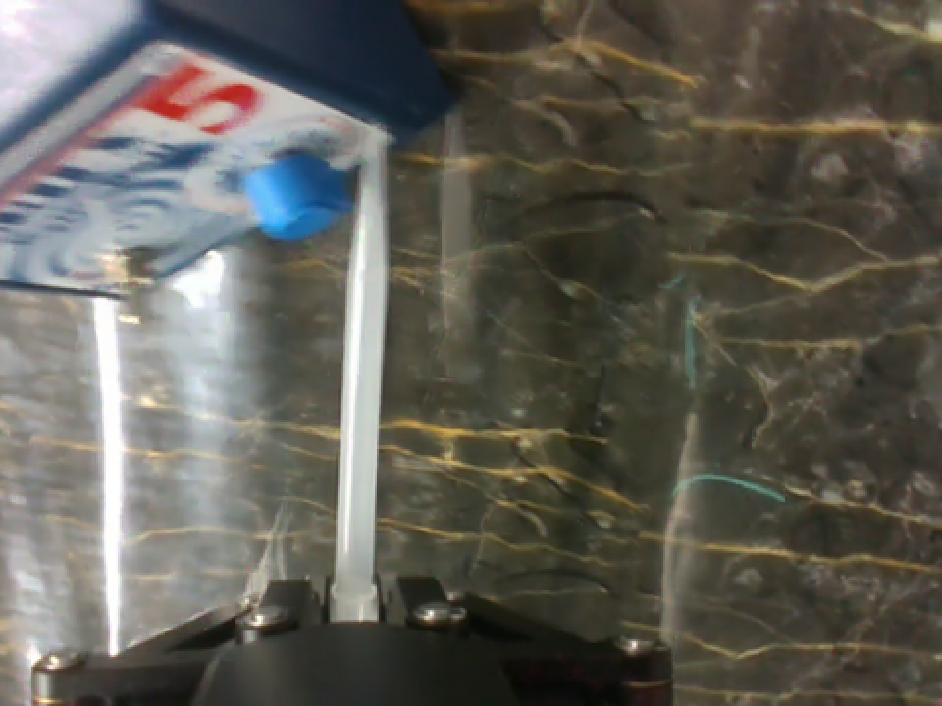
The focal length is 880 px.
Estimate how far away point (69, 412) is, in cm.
38.3
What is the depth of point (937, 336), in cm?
26.9
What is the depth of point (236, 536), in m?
0.384
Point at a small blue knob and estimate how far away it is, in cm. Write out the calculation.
Location: (297, 193)
Edge pixels: (256, 213), (342, 178)
Size in the image = sqrt((342 - 256)**2 + (213 - 178)**2) = 93 px
Actual size ~ 2.6 cm
Depth = focal length * actual size / size in the image = 880 * 2.6 / 93 = 24.6 cm
